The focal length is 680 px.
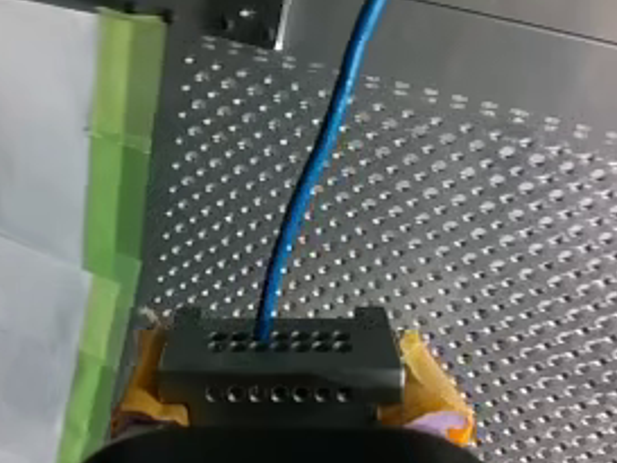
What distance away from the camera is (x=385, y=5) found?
1.498ft

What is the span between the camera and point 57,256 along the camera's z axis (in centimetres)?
57.3

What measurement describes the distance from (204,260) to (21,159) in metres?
0.173

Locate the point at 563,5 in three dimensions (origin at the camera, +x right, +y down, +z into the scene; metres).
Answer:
(0.157, -0.139, 0.438)

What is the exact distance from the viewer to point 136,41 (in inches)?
19.57

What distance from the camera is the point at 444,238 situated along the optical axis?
501mm

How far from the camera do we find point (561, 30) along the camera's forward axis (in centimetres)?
44.4

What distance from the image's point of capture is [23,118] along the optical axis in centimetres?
53.7

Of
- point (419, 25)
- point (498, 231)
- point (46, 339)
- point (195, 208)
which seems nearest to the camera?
point (419, 25)

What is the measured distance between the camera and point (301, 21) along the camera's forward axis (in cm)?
47.1

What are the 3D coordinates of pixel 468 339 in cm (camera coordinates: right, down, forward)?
(12.2, 8.3, 52.6)

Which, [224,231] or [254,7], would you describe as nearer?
[254,7]

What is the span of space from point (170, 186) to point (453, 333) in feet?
0.807

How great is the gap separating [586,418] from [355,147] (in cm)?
27.1

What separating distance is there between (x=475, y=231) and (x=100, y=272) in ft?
1.008

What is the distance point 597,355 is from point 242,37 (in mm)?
343

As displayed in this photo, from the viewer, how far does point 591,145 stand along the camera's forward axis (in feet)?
1.516

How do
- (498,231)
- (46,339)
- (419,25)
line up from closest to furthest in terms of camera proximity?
(419,25) → (498,231) → (46,339)

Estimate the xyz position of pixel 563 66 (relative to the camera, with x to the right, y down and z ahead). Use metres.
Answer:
(0.162, -0.104, 0.449)

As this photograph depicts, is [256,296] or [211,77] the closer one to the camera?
[211,77]

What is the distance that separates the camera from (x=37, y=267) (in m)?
0.582

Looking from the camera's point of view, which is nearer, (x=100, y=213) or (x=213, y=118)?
(x=213, y=118)

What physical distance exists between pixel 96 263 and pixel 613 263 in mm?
398
